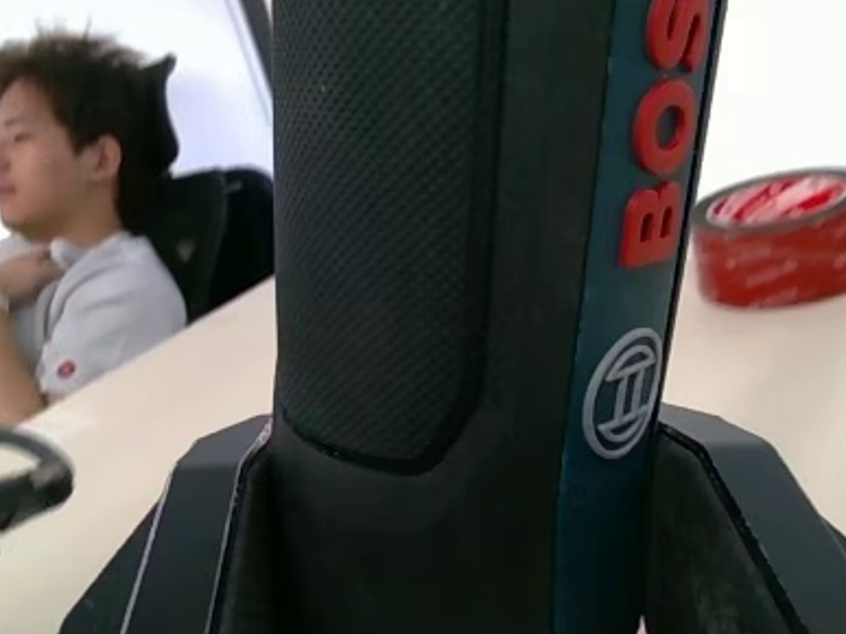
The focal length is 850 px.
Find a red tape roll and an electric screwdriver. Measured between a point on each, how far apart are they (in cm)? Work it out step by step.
Red tape roll: pixel (794, 237), depth ≈ 46.8 cm
Electric screwdriver: pixel (492, 57), depth ≈ 5.8 cm
Offset across the image ≈ 23.2 cm
Depth offset = 46.8 - 5.8 = 41.0 cm
Distance = √(offset across the image² + depth offset²) = √(23.2² + 41.0²) = 47.1 cm
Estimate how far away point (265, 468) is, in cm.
8.2
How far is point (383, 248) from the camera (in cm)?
6.4
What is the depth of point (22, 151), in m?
1.061
